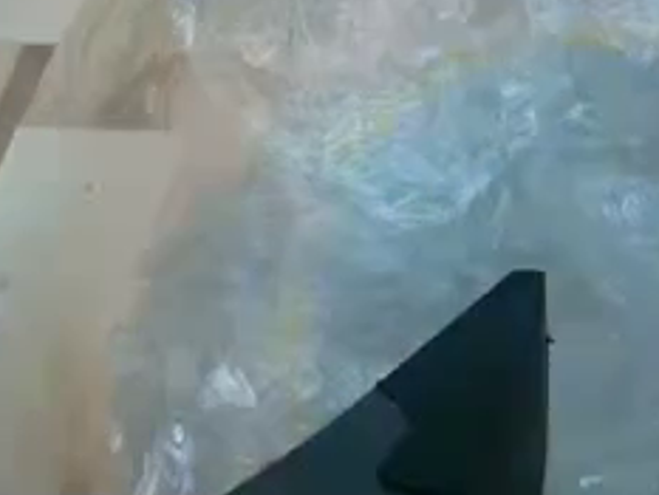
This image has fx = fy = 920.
- distance from the spot at pixel (1, 142) to the spot at pixel (224, 414)? Report lengths in mm. Leave out the unit.
= 98
- distance camera the spot at pixel (312, 162)
Report lengths in mm. Leave out the unit.
= 229
- Can you tell if the spot at pixel (479, 490) is closer to the camera than the spot at pixel (1, 142)?
= yep
- Depth ordering question: the spot at pixel (507, 309) in front of the spot at pixel (224, 414) relative to the camera?
= yep
- Estimate the true distance between the spot at pixel (312, 162) and the spot at pixel (479, 490). Report lengths in mm. Leave out the unit.
= 168
- How far does the spot at pixel (179, 357) lie from the point of view of this shot? Report lengths in mm. Leave out the unit.
= 212
- How far from the spot at pixel (321, 4) is the spot at pixel (507, 309)? Report lengths in mm. Leave out the unit.
= 182
- What's the camera depth reading for the spot at pixel (321, 4)? Report lengths in mm. Leave out the unit.
= 258
